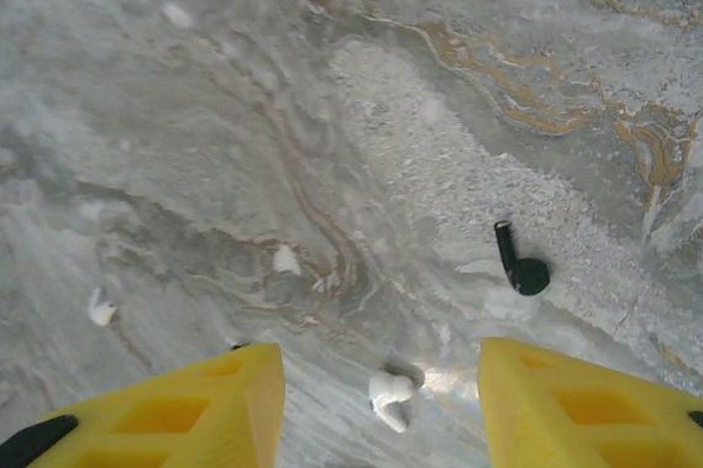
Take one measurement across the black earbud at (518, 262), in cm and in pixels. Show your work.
Actual span ≈ 2.8 cm
Endpoints: (495, 238), (543, 289)
Span in the image = sqrt((543 - 495)^2 + (289 - 238)^2) = 70 px
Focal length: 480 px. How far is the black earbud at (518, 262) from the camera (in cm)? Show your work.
Distance from the camera = focal length * actual span / span in the image = 480 * 2.8 / 70 = 19.2 cm
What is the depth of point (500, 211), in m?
0.210
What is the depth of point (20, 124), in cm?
46.9
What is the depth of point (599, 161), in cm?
18.5
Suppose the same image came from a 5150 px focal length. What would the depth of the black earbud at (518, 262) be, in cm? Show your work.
Distance from the camera = focal length * actual span / span in the image = 5150 * 2.8 / 70 = 206.0 cm
